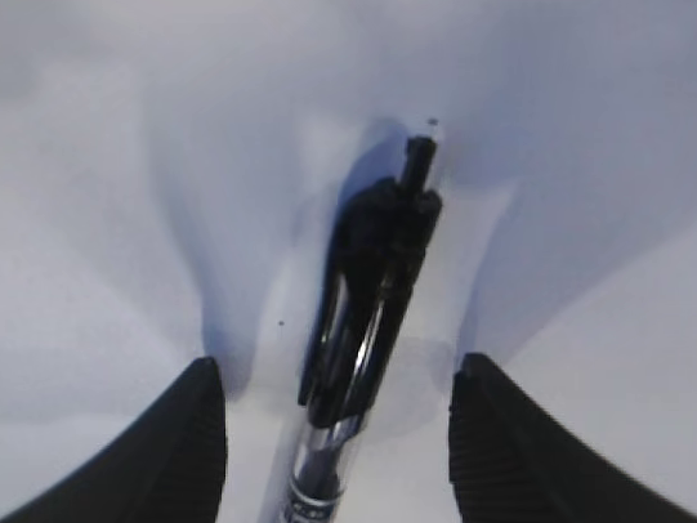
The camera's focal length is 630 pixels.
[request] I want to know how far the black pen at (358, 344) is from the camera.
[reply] It's 11.2 centimeters away.
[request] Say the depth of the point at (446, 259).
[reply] Maybe 11.4 centimeters.
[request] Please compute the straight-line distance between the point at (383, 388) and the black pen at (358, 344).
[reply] roughly 2.1 centimeters
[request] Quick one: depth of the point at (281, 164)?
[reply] It's roughly 10.3 centimeters from the lens.
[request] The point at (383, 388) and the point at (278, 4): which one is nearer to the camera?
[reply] Looks like the point at (278, 4).
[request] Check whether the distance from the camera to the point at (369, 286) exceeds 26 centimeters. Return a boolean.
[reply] False
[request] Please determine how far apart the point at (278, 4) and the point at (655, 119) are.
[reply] Best guess: 6.2 centimeters.
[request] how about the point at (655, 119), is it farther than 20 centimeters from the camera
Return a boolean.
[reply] False
